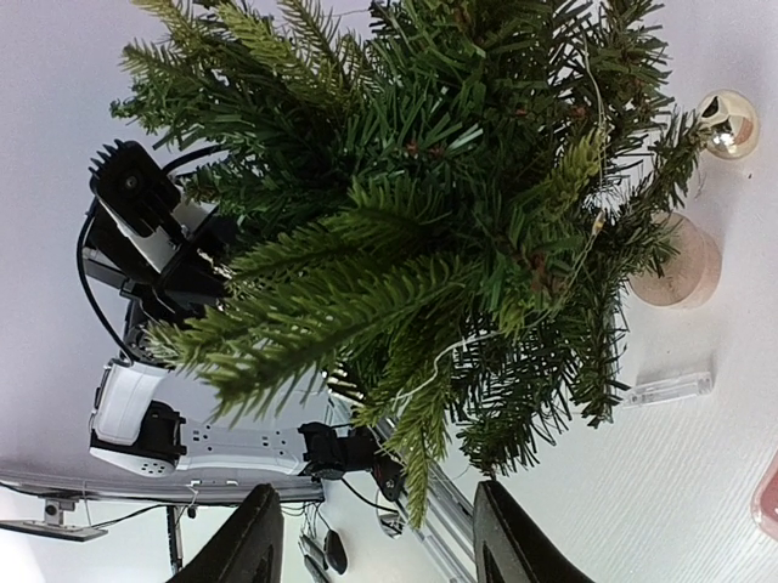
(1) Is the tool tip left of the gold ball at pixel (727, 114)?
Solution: Yes
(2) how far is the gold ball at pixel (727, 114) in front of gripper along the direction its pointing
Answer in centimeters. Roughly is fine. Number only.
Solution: 19
